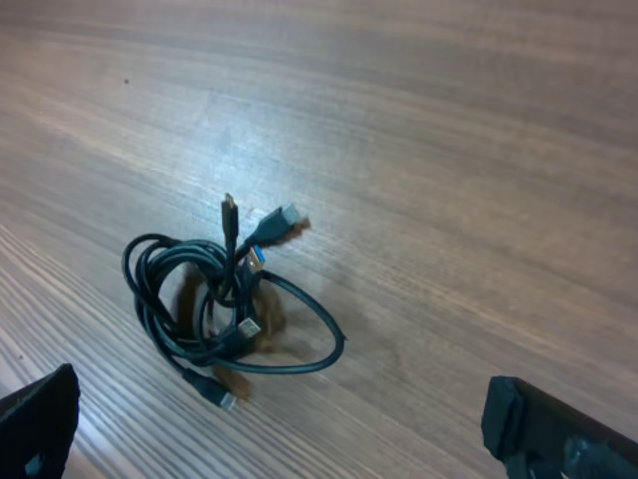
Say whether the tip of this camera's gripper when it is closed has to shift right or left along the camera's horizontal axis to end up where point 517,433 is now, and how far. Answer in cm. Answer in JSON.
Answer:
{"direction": "right", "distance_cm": 4.6}

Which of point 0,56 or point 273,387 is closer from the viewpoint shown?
point 273,387

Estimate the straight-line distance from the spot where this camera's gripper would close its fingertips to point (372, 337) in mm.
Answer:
226

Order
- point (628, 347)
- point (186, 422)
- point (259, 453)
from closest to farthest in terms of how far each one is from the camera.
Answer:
point (628, 347)
point (259, 453)
point (186, 422)

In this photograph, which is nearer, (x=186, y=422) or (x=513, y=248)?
(x=513, y=248)

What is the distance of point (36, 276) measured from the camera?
1.388 feet

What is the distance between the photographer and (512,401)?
0.296 feet

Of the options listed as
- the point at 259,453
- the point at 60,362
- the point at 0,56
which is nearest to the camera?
the point at 259,453

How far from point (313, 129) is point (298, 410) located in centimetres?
23.0

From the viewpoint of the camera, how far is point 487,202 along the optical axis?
0.32 metres

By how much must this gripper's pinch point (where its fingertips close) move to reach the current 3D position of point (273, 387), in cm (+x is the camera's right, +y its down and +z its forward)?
(-2.8, 7.7, 22.8)

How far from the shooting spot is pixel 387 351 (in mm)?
308

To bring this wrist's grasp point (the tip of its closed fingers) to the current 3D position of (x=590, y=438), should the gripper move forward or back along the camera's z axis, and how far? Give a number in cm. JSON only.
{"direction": "back", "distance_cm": 2.5}

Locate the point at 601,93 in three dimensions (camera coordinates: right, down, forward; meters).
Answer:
(0.200, -0.103, 0.318)

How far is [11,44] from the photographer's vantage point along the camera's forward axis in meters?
0.55

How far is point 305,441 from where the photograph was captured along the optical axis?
1.004ft

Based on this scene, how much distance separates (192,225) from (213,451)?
18.9 centimetres

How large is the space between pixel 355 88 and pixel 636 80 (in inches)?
7.91

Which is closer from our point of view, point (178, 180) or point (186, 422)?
point (186, 422)

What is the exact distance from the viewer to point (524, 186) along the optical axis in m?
0.31

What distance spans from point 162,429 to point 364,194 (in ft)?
0.81

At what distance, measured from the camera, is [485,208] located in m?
0.32

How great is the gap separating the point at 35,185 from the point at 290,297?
1.110 ft

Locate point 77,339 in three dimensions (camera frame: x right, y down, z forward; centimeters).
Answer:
(-22.5, 9.4, 38.6)

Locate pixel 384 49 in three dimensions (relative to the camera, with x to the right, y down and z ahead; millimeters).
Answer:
(57, -166, 381)

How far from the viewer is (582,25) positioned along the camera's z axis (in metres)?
0.34

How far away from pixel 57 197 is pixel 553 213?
46.5 centimetres
